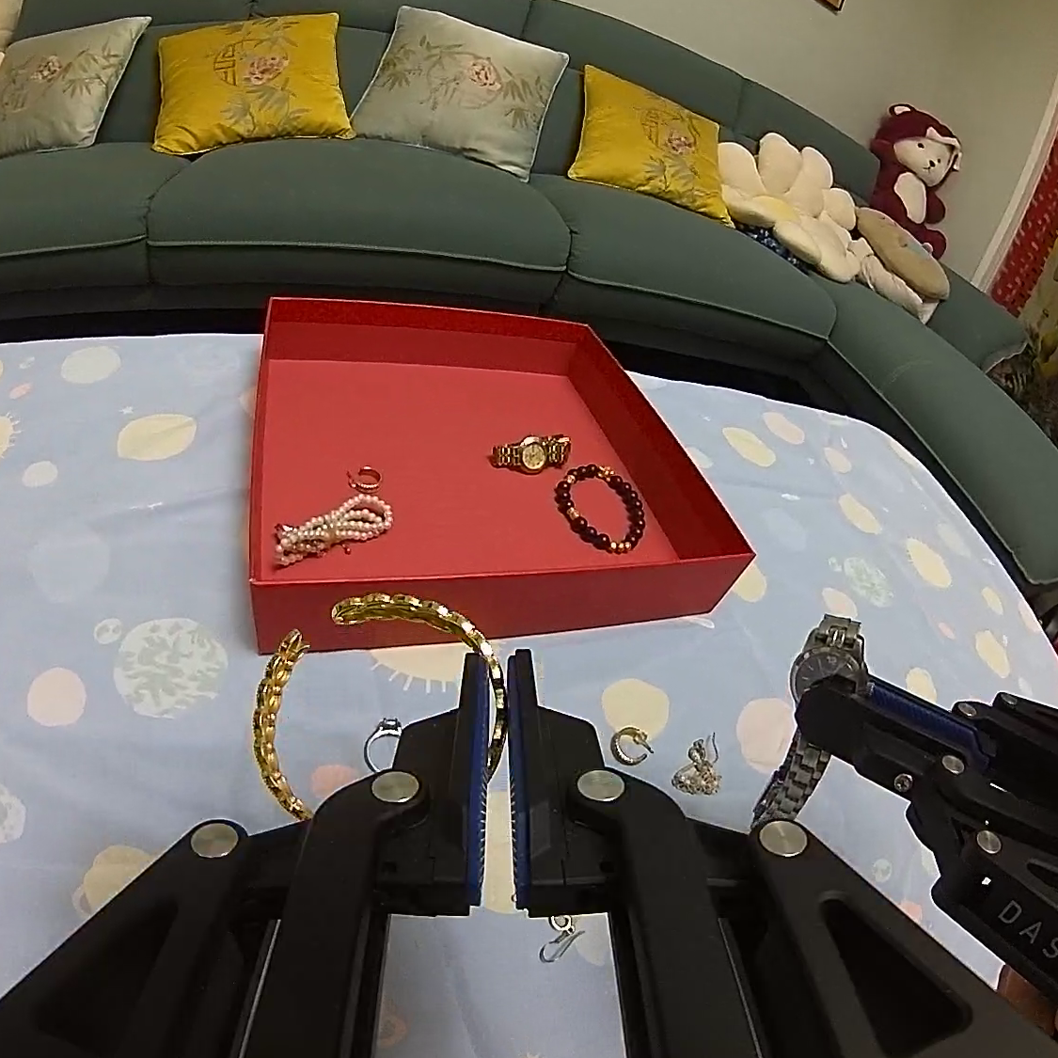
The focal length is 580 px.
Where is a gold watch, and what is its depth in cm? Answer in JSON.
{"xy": [530, 454], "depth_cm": 35.6}
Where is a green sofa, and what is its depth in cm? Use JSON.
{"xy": [350, 217], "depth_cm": 78.4}
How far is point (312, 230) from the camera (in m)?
0.770
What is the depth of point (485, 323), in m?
0.404
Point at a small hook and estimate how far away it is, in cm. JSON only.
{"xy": [561, 939], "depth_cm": 17.5}
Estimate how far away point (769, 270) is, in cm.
107.3
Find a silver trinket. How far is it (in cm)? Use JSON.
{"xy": [698, 767], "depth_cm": 24.0}
